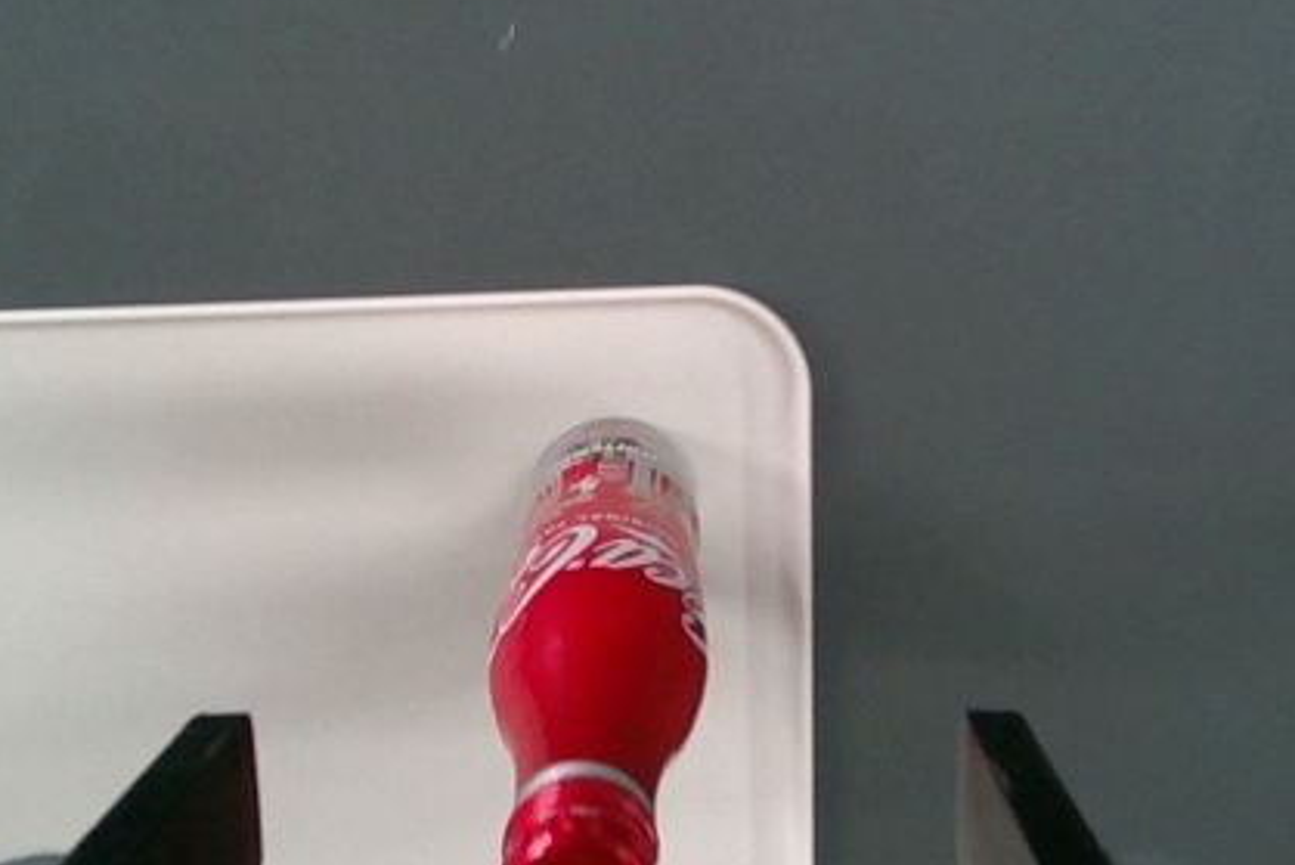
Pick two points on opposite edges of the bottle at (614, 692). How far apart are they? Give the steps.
Actual size: about 4.4 cm
Edges: (491, 692), (704, 692)
Apparent size = 704 - 491 = 213 px
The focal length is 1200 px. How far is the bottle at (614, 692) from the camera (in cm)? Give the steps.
Distance from the camera = focal length * actual size / apparent size = 1200 * 4.4 / 213 = 24.8 cm
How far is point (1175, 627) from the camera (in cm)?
38.3
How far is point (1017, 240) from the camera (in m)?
0.352
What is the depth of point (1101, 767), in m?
0.393
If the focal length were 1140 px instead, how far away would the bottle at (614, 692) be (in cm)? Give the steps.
Distance from the camera = focal length * actual size / apparent size = 1140 * 4.4 / 213 = 23.5 cm
